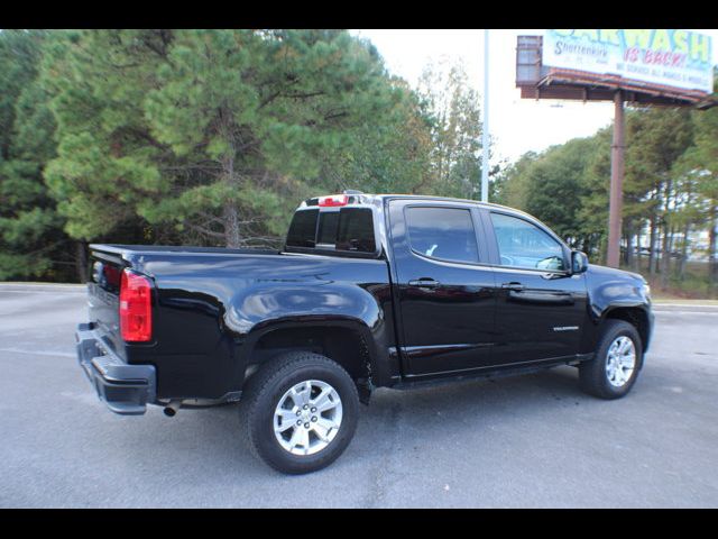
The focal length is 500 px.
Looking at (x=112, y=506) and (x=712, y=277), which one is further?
(x=712, y=277)

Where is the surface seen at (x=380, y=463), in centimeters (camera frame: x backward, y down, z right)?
(-352, 135, 15)

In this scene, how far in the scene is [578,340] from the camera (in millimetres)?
4738

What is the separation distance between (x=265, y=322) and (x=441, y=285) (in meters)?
1.43

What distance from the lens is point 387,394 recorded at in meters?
5.09

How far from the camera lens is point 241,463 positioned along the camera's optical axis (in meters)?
3.50

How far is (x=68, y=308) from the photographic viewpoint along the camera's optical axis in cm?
1028

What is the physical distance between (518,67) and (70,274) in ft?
64.3

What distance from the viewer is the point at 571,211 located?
37938mm

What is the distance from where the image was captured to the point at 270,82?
44.4 feet

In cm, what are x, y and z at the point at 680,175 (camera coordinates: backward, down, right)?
(-2314, -430, 1477)

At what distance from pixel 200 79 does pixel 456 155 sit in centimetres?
1483

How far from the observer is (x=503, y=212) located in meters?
4.49

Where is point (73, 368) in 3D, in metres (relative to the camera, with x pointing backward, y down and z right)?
(-5.76, 1.13, -3.26)

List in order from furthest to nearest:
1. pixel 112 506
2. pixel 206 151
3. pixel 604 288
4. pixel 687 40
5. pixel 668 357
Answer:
1. pixel 687 40
2. pixel 206 151
3. pixel 668 357
4. pixel 604 288
5. pixel 112 506

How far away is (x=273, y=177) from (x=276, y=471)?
1238cm

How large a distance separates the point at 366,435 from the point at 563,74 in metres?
16.6

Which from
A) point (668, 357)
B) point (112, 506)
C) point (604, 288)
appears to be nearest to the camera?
point (112, 506)

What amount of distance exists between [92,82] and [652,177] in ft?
87.4

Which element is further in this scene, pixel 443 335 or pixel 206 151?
pixel 206 151

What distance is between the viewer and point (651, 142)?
26641mm

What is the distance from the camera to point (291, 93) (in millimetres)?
13742

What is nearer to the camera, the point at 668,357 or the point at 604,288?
the point at 604,288
